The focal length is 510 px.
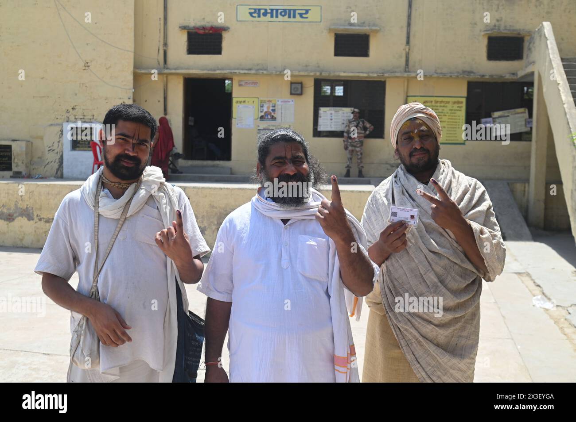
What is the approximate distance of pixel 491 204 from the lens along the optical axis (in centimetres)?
271

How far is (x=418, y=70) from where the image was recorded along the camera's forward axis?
43.3 ft

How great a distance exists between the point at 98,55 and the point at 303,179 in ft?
43.8

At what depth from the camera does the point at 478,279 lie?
272cm

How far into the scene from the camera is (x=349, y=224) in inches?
80.3

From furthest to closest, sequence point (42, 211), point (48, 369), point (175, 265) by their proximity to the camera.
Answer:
point (42, 211), point (48, 369), point (175, 265)

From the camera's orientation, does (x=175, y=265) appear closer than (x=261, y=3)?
Yes

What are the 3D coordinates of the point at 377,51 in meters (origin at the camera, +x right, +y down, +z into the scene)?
(2.35, -4.20, 13.31)

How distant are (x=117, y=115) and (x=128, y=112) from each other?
0.06 m

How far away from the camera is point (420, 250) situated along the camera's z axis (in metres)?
2.67

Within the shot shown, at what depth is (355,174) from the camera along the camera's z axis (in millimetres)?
13523

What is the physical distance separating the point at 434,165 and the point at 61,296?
199cm

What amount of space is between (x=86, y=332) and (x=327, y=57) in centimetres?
1223

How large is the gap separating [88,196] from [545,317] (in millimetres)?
5117

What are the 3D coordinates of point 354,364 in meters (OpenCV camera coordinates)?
(0.28, 0.64, 2.12)

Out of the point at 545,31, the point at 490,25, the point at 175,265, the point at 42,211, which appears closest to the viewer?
the point at 175,265

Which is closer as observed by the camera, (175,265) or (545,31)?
(175,265)

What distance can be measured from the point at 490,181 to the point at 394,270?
394 inches

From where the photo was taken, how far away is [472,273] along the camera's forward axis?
105 inches

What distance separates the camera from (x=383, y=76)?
1325 centimetres

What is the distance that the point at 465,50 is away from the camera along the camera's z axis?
13.1 m

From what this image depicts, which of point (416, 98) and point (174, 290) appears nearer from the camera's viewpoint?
point (174, 290)

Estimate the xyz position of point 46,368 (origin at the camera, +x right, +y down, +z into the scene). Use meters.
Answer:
(-1.91, 1.25, 4.01)
